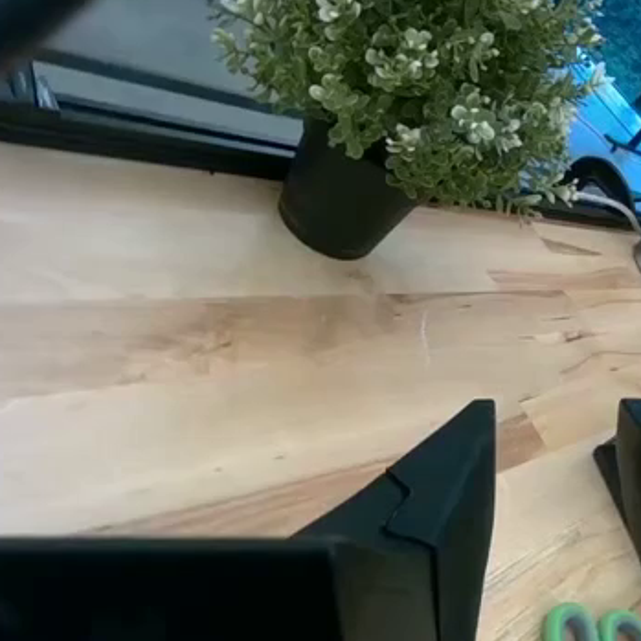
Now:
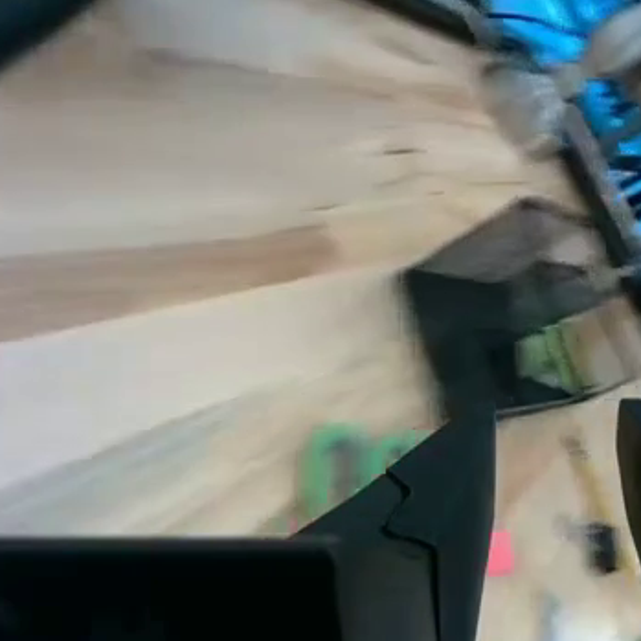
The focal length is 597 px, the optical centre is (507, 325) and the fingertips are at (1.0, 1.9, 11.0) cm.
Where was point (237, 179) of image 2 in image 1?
[458, 385]
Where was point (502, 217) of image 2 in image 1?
out of view
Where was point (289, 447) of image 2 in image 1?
[527, 628]
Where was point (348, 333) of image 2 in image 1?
[560, 512]
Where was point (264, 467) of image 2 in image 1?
out of view
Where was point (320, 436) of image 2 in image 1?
[555, 616]
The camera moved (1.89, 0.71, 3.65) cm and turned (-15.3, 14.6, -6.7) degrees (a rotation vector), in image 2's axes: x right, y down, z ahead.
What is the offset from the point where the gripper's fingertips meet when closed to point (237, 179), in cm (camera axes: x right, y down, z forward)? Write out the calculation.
Same point in image 1: (458, 385)
Lens distortion: small
Without the rotation = (458, 385) rotated by (15.3, -14.6, 6.7) degrees = (299, 207)
Parallax in x = 299 - 237 = 62 px
Pixels from centre = 299 - 507 = -208 px
Depth = (focal length · move right - pixels from centre · move ahead) / parallax = (597 · 1.89 - (-208) · 3.65) / 62 = (1128.33 - (-759.2)) / 62 = 1887.53 / 62 = 30.4 cm
Right of the camera = (x - centre x) · depth / focal length = (237 - 507) · 30.4 / 597 = -13.7 cm
Down from the camera = (y - centre y) · depth / focal length = (179 - 325) · 30.4 / 597 = -7.4 cm
Offset = (right, down, depth) - fingertips = (-13.7, -7.4, 30.4) - (1.0, 1.9, 11.0) = (-14.7, -9.3, 19.4) cm
Between the fingers? no
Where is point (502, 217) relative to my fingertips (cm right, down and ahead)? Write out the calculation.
Same point in image 1: out of view, so can't triangulate
Depth ≈ 32.8 cm
Right of the camera = (x - centre x) · depth / focal length = (502 - 507) · 32.8 / 597 = -0.3 cm
Down from the camera = (y - centre y) · depth / focal length = (217 - 325) · 32.8 / 597 = -5.9 cm
Offset = (right, down, depth) - fingertips = (-0.3, -5.9, 32.8) - (1.0, 1.9, 11.0) = (-1.3, -7.8, 21.8) cm
Between the fingers? no
